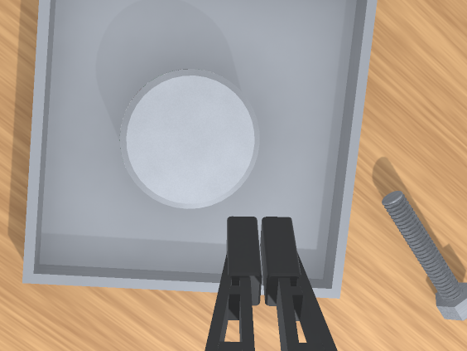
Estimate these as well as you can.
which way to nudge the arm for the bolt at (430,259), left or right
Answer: Relative to the end effector, the bolt at (430,259) falls on the right.
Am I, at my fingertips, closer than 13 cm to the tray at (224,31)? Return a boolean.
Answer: false
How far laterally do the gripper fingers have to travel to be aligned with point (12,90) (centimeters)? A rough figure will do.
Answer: For the fingers to line up with point (12,90), the hand should shift 14 cm left.
